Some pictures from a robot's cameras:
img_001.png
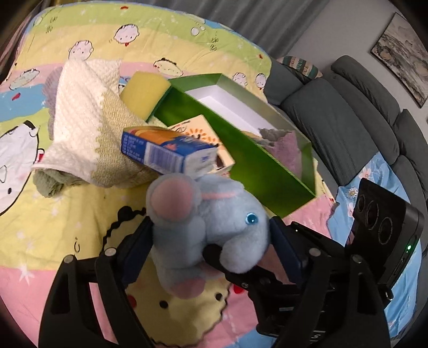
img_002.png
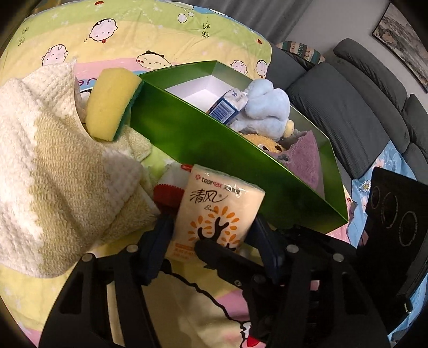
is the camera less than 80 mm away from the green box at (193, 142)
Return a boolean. False
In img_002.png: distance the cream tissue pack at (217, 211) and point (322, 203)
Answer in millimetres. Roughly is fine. 103 mm.
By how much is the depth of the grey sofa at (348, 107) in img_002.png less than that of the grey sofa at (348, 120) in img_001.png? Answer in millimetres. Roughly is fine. 81 mm.
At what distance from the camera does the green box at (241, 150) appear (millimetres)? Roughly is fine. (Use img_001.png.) 209 mm.
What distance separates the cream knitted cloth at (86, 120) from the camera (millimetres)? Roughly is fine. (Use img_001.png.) 100 mm.
